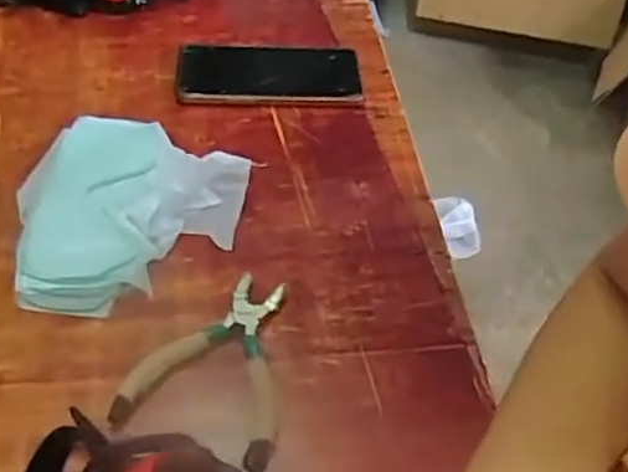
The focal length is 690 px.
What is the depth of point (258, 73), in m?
0.594
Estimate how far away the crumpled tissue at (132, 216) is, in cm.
47.1
